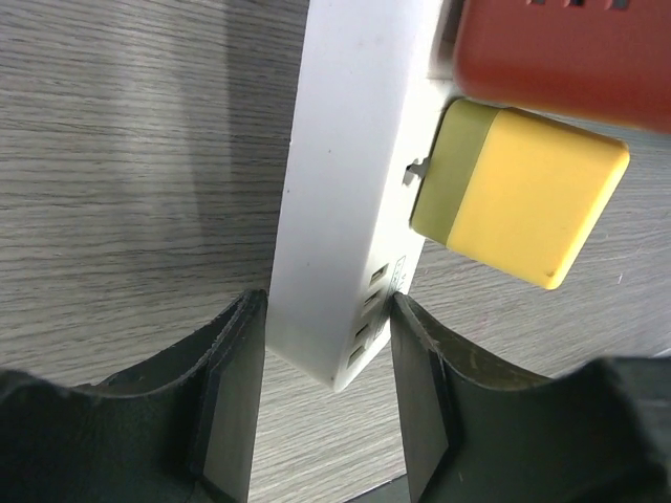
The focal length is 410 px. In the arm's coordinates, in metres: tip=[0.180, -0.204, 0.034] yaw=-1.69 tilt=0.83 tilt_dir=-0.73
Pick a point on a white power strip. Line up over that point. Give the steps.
White power strip: pixel (336, 199)
Spot straight below the gripper: (327, 304)
Error right in the image ≈ -0.015 m (as if seen from straight overhead; perspective puts the point's pixel right of the landing spot)
Error up in the image ≈ 0.042 m
Image right, in the arm's axes = (cos(yaw), sin(yaw)) = (cos(-1.69), sin(-1.69)) = (-0.119, -0.993)
Image up, in the arm's axes = (-sin(yaw), cos(yaw)) = (0.993, -0.119)
Move = error right × image right + error up × image up = -0.015 × (-0.119, -0.993) + 0.042 × (0.993, -0.119) = (0.043, 0.010) m
Target = tip + move = (0.180, -0.204) + (0.043, 0.010) = (0.223, -0.194) m
Length of the move = √(0.043² + 0.010²) = 0.044 m
Lined up already (within 0.02 m)? 0.044 ≥ 0.02, so no
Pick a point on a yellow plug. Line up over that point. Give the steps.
Yellow plug: pixel (519, 194)
Spot straight below the gripper: (327, 304)
Error right in the image ≈ 0.019 m
Error up in the image ≈ 0.044 m
Image right, in the arm's axes = (cos(yaw), sin(yaw)) = (cos(-1.69), sin(-1.69)) = (-0.119, -0.993)
Image up, in the arm's axes = (-sin(yaw), cos(yaw)) = (0.993, -0.119)
Move = error right × image right + error up × image up = 0.019 × (-0.119, -0.993) + 0.044 × (0.993, -0.119) = (0.041, -0.024) m
Target = tip + move = (0.180, -0.204) + (0.041, -0.024) = (0.221, -0.228) m
Length of the move = √(0.041² + (-0.024)²) = 0.048 m
Lined up already (within 0.02 m)? 0.048 ≥ 0.02, so no
